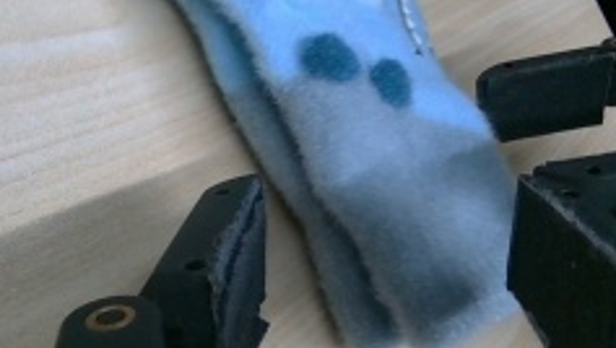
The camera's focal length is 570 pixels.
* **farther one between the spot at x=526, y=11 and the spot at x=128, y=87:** The spot at x=526, y=11.
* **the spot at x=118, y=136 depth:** 111 mm.
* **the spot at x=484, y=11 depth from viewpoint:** 238 mm.
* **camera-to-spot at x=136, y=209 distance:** 108 mm.
